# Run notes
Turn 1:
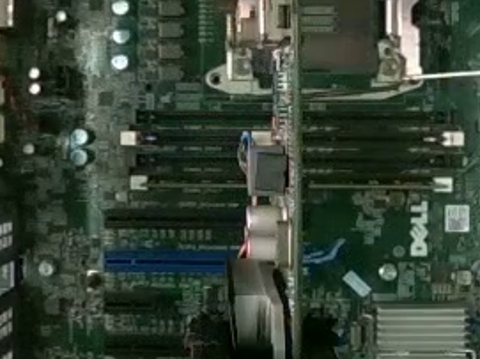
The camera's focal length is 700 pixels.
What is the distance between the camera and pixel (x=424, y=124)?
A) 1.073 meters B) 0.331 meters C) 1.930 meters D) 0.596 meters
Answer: B
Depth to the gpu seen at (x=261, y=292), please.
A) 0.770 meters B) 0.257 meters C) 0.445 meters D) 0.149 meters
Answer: D
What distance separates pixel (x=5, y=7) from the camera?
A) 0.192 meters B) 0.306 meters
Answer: B
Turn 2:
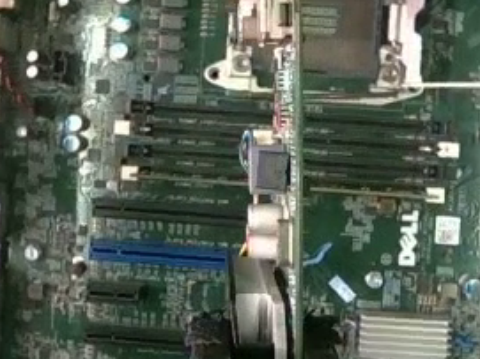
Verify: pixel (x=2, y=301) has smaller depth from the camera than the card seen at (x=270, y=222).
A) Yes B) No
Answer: B
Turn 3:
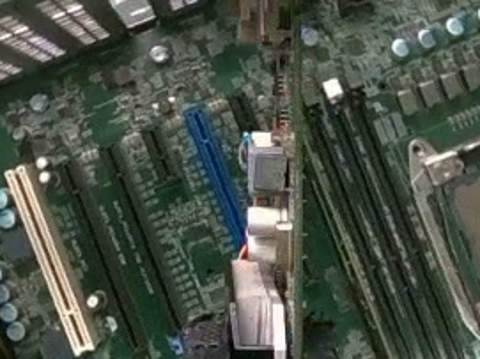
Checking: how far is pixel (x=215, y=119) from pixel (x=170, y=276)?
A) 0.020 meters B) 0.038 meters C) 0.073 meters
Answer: C
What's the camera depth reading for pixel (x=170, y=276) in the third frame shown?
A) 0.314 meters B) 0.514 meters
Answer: A
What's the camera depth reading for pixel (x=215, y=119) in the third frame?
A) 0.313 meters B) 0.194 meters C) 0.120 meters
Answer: A
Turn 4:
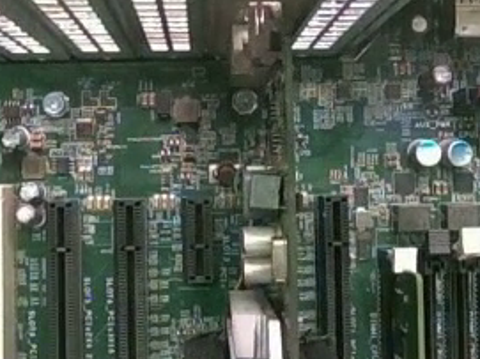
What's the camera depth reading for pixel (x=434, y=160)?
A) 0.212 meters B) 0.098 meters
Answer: A
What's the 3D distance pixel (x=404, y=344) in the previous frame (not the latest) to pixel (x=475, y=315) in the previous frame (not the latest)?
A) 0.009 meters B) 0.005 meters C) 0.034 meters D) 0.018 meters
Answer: C
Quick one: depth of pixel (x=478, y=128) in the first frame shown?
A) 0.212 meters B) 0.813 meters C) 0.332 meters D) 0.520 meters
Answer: C
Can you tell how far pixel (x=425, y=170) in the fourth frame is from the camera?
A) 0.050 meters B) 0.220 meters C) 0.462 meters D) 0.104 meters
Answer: B
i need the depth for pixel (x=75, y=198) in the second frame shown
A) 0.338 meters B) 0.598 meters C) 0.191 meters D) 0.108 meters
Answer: A
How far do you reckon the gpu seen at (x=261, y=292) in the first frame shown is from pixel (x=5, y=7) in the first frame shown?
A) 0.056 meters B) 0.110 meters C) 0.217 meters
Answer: C
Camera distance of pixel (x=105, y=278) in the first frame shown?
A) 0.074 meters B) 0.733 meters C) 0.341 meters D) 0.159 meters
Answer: C
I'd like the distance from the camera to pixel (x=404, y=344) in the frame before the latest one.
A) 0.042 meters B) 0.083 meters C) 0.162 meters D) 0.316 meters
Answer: D
